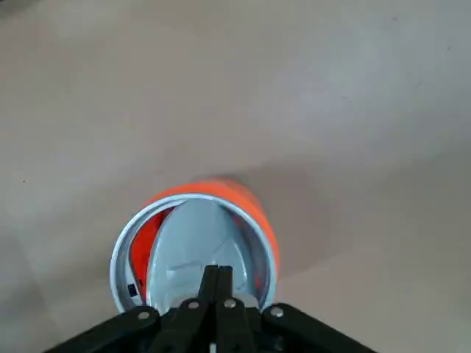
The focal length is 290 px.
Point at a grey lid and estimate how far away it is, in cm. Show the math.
Position in the image: (199, 235)
Opposite edges: (149, 262), (246, 242)
Span in the image = √((246 - 149)² + (262 - 242)²) = 99 px
Actual span ≈ 9.4 cm
Distance from the camera = focal length · actual span / span in the image = 290 · 9.4 / 99 = 27.5 cm
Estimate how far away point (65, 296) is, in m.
0.499
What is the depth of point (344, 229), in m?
0.479
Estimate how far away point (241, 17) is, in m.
0.468
